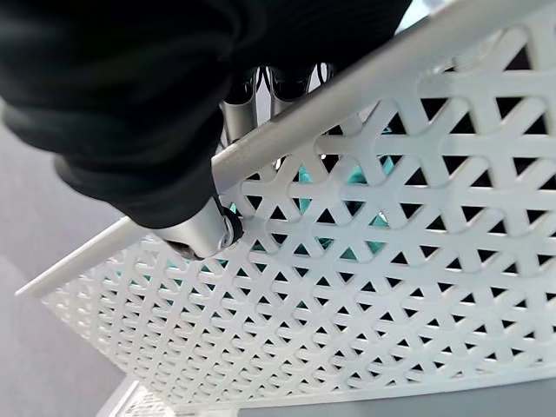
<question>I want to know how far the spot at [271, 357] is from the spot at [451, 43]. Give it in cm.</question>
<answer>17.1 cm.</answer>
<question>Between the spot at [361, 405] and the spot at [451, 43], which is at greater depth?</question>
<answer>The spot at [361, 405].</answer>
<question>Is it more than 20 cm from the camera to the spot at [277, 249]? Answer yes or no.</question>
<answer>No.</answer>
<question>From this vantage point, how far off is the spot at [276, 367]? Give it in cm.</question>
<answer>17.4 cm.</answer>
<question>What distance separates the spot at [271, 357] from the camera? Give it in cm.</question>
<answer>17.1 cm.</answer>
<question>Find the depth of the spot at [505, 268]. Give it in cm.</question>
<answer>11.2 cm.</answer>
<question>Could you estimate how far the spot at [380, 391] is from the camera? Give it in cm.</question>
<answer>16.2 cm.</answer>
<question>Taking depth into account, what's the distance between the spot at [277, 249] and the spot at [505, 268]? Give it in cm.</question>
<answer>9.5 cm.</answer>
